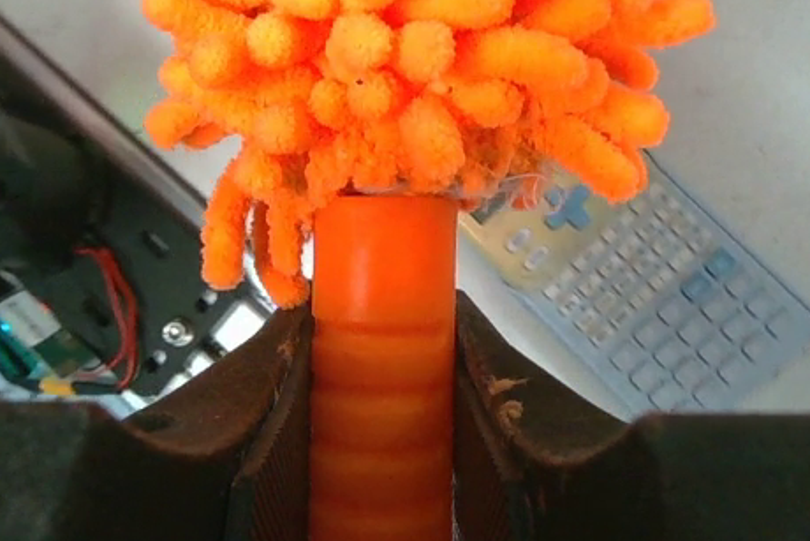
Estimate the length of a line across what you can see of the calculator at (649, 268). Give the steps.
True size ≈ 7.6 cm
Endpoints: (568, 347), (707, 214)
Apparent size = √((707 − 568)² + (347 − 214)²) = 192 px
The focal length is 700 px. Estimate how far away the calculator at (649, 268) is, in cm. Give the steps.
Depth = focal length × true size / apparent size = 700 × 7.6 / 192 = 27.7 cm
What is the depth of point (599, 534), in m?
0.048
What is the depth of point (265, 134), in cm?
10.0
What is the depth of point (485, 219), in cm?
28.6
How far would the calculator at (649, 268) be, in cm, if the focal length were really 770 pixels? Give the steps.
Depth = focal length × true size / apparent size = 770 × 7.6 / 192 = 30.5 cm
